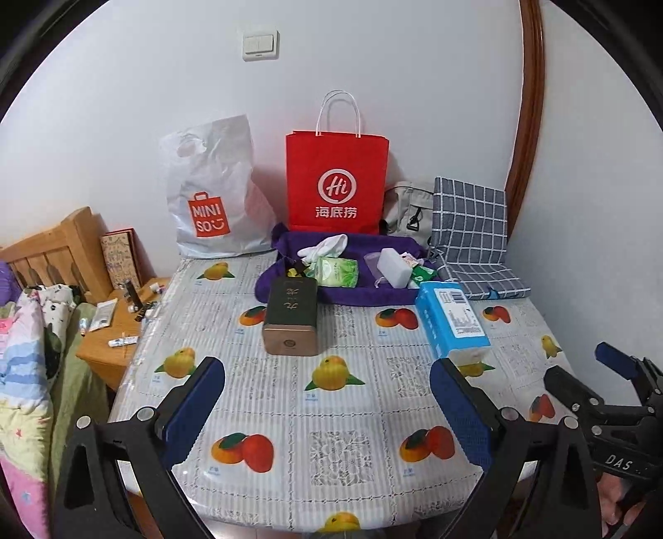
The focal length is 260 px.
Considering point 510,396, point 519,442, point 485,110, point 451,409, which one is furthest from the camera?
point 485,110

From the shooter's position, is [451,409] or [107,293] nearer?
[451,409]

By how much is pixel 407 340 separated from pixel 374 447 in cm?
19.9

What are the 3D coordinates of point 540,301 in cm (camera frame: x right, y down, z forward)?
(66.9, 4.2, 59.3)

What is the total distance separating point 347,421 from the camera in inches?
12.23

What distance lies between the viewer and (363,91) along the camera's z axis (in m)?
0.497

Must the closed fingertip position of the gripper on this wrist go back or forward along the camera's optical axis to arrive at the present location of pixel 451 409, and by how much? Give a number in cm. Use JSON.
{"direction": "back", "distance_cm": 4.2}

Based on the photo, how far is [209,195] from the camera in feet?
1.455

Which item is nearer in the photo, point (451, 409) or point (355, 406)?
point (451, 409)

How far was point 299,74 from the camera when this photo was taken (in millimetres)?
458

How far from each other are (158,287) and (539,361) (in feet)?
3.537

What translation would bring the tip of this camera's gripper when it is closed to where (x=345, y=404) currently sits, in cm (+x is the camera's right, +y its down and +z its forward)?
(2.6, 12.7, 19.9)

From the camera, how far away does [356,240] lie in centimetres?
61.9

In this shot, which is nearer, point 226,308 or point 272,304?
point 272,304

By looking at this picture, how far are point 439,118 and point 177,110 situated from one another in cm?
71.4

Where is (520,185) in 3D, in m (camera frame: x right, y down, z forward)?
(0.640, -0.341, 0.611)

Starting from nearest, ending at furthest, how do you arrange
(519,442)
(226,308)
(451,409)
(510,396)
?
1. (519,442)
2. (451,409)
3. (510,396)
4. (226,308)

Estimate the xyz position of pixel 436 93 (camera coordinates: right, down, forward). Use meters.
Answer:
(0.295, -0.528, 0.493)

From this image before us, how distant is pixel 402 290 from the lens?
1.544 ft

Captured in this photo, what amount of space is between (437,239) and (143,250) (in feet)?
3.047

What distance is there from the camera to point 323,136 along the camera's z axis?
1.549 ft

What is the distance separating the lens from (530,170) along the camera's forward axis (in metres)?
0.563

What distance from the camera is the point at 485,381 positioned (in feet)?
1.150

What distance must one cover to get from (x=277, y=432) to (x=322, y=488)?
9.6 centimetres

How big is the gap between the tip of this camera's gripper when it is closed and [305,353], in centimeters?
26.7

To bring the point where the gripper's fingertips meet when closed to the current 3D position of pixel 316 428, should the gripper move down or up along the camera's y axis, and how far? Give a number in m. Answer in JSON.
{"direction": "down", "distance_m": 0.150}

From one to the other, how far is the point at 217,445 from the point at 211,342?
0.181 metres
